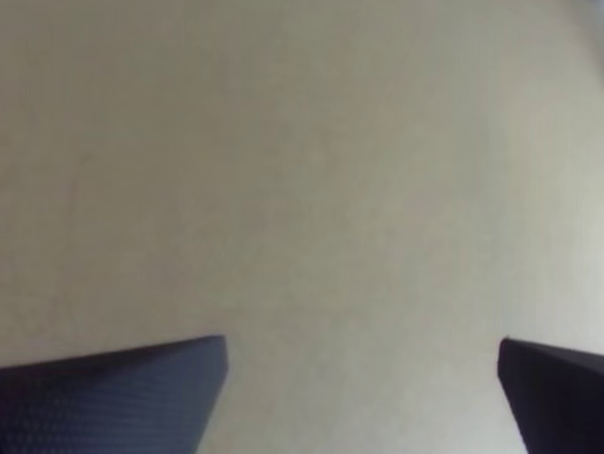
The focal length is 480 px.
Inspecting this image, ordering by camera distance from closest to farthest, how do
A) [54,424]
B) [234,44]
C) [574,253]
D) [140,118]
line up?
[54,424]
[140,118]
[234,44]
[574,253]

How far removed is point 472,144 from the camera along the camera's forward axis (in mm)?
345

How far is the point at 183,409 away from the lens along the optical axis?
3.45 inches

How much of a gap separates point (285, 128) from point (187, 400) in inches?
8.21

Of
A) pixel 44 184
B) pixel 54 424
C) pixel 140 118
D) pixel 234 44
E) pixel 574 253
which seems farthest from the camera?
pixel 574 253

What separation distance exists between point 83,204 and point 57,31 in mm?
102

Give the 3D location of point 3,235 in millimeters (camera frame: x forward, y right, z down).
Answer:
(196, -144, 4)

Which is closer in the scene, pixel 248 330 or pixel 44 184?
pixel 44 184

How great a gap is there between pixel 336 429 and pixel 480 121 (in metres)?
0.257

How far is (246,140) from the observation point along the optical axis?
0.864 feet

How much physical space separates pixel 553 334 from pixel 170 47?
0.351m

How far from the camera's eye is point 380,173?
0.980 feet

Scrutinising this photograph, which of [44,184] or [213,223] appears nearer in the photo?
[44,184]

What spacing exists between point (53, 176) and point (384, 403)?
22.0cm

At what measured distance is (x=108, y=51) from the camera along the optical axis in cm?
23.8

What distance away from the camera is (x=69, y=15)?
23.1 cm

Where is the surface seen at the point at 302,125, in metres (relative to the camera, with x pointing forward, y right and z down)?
(0.281, -0.001, -0.061)

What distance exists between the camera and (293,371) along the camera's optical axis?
245mm

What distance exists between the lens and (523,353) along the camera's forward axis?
0.090 meters

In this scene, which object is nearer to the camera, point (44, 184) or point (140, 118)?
point (44, 184)

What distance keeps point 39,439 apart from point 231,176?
0.692 ft

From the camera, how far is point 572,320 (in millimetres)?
359

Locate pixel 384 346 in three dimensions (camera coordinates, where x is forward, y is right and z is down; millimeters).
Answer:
(273, 48, 71)
